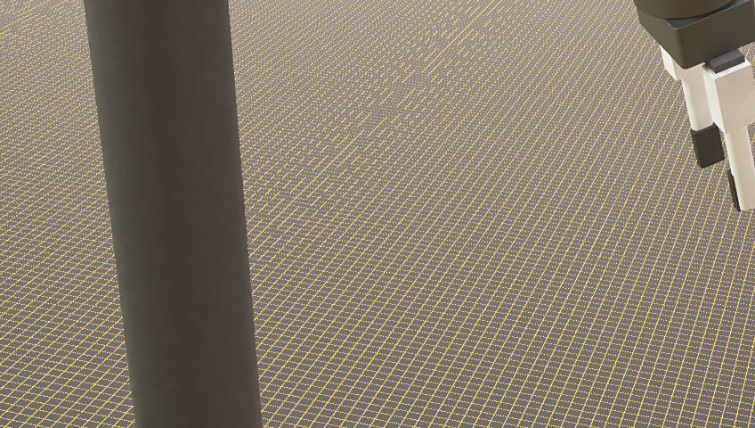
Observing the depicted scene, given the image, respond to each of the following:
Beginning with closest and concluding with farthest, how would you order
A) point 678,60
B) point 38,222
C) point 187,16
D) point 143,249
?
1. point 187,16
2. point 143,249
3. point 678,60
4. point 38,222

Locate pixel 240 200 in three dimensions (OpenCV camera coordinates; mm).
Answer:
(-60, -6, 727)

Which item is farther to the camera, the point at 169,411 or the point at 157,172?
the point at 169,411

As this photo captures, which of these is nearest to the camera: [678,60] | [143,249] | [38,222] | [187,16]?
[187,16]

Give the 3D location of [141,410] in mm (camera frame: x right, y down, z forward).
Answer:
(-109, 91, 765)

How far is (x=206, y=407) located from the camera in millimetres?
751

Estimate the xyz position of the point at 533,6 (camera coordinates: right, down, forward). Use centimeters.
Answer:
(25.1, -33.3, 266.1)

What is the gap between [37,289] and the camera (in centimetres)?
160.7

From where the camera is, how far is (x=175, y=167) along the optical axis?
0.694 meters

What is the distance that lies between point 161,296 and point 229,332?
0.037 metres

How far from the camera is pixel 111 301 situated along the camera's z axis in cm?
158.9

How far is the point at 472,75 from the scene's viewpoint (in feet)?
7.572

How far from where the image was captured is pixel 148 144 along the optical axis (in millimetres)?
689

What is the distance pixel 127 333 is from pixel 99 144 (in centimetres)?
126.3

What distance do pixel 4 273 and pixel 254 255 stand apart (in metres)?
0.252

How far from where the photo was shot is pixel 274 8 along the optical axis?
2.578 m

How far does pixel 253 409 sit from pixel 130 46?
19.4 centimetres

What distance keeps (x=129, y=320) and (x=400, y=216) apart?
1.088 m

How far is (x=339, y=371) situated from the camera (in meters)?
1.480

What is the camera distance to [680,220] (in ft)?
6.064

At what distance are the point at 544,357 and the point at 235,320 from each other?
0.817m

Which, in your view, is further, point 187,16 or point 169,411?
point 169,411
